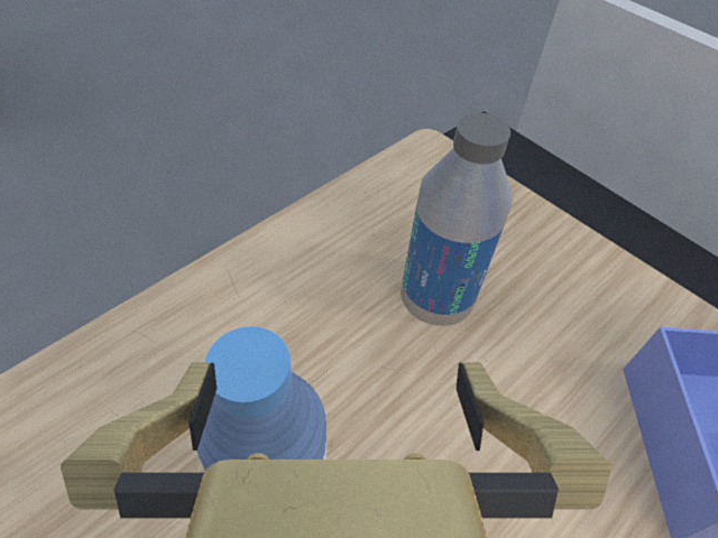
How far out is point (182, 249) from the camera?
1246 mm

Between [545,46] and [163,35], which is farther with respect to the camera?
[163,35]

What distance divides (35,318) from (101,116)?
27.26 inches

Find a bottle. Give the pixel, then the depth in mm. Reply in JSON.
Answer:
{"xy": [260, 402], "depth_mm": 185}

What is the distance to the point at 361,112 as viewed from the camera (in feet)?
5.267

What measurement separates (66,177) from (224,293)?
46.09 inches

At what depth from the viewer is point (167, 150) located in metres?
1.458

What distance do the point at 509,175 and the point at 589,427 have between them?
0.252 meters

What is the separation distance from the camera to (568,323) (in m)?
0.427

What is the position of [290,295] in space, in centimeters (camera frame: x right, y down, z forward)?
(-5.4, 2.1, 42.9)

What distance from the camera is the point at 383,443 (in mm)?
359

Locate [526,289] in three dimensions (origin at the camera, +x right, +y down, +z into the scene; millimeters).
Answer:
(134, 17, 446)

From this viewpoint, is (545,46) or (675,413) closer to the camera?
(675,413)

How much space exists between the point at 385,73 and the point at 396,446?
156.6cm

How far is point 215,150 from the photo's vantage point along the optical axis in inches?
57.79

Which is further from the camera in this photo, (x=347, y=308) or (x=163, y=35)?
(x=163, y=35)

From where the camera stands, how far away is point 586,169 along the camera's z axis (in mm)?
658

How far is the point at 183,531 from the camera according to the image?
1.046ft
